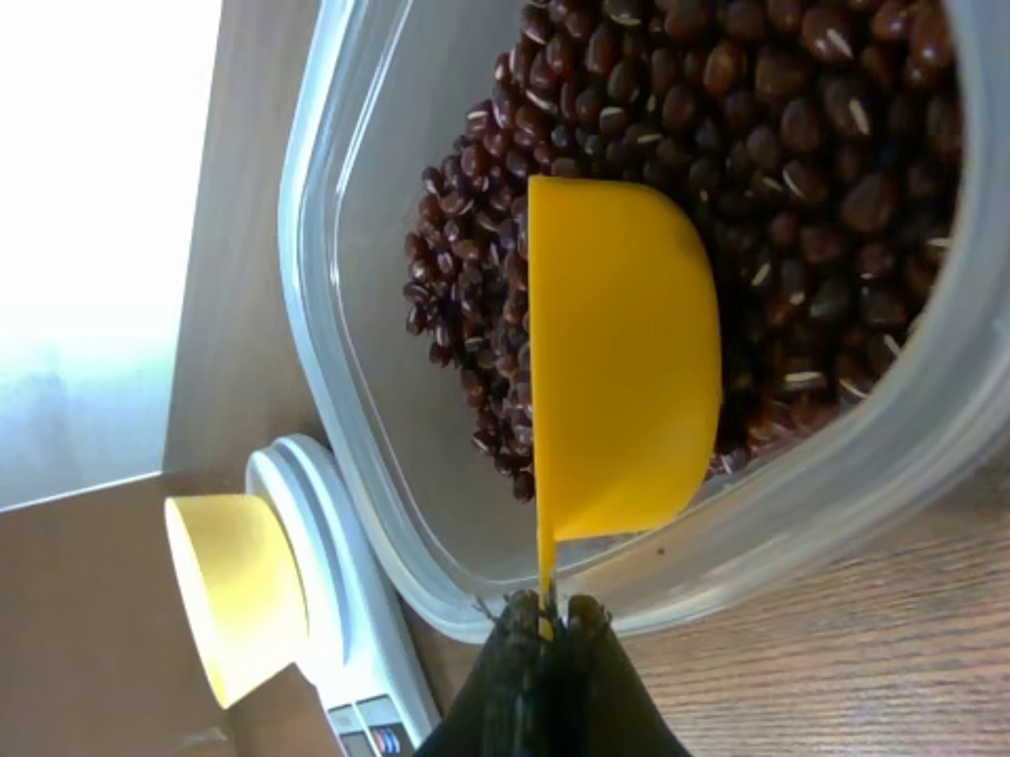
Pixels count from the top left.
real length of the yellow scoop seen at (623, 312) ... 5.5 centimeters.
